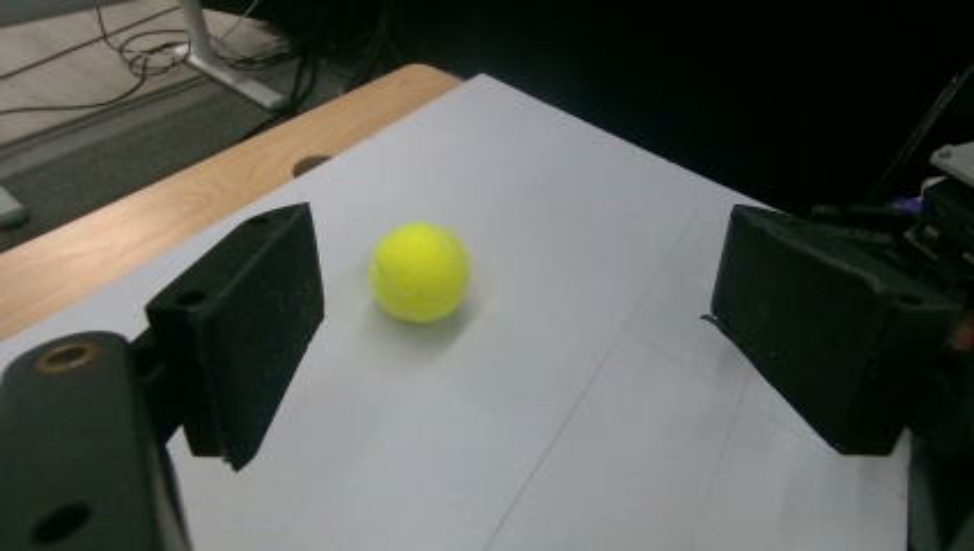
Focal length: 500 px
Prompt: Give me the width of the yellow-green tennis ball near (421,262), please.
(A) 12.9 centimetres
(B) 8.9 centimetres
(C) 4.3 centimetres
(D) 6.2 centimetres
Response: (D)

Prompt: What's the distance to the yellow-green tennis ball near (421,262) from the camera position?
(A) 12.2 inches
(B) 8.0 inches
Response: (A)

